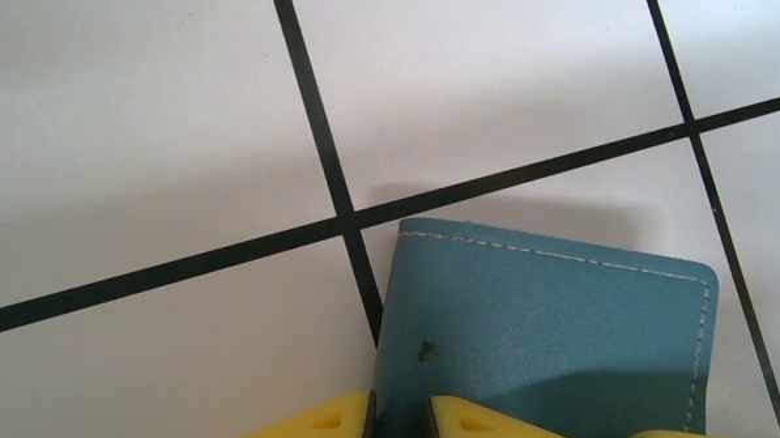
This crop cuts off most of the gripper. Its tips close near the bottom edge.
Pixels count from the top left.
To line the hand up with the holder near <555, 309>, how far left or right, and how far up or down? 28 mm to the right; 17 mm up.
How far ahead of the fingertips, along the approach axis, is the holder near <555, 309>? 11 mm.
